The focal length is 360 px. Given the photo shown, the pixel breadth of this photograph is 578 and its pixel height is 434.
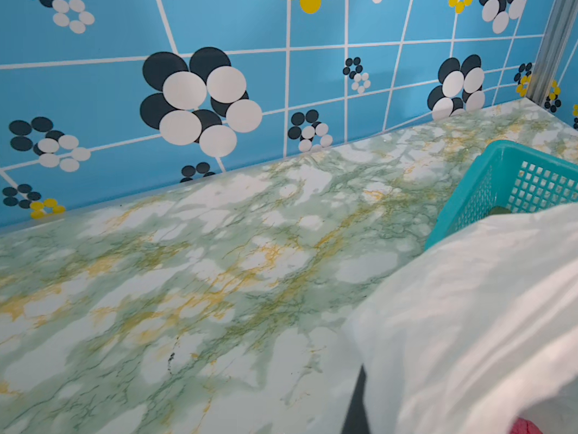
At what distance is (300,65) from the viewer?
57.4 cm

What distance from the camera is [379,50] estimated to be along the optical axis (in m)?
0.589

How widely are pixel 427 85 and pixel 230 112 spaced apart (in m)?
0.376

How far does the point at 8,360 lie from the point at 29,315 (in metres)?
0.045

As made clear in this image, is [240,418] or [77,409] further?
[77,409]

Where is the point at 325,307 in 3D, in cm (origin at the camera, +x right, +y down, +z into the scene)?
(4.7, 9.5, 44.4)

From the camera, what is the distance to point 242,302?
0.464 m

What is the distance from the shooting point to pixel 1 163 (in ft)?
1.849

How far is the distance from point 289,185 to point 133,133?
0.229 meters

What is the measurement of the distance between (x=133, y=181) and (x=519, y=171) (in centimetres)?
57.4

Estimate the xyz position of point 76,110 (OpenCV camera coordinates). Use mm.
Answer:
(-264, -135, 541)

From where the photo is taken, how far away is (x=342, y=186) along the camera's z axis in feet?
1.894

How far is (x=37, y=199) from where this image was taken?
60.6 centimetres

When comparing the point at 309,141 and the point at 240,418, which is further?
the point at 309,141

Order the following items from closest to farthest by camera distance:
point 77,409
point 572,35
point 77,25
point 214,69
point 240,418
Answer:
point 240,418, point 77,409, point 77,25, point 214,69, point 572,35

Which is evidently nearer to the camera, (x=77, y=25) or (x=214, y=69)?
(x=77, y=25)

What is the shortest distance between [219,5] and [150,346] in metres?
0.390

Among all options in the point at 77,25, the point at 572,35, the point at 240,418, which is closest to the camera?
the point at 240,418

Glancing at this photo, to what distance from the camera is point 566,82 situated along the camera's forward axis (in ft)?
2.187

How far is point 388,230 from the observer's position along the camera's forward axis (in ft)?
1.663

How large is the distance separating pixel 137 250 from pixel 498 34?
0.713m

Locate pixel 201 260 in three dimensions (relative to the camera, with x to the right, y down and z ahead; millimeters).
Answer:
(-101, 46, 511)

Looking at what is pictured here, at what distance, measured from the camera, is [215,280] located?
1.603 ft
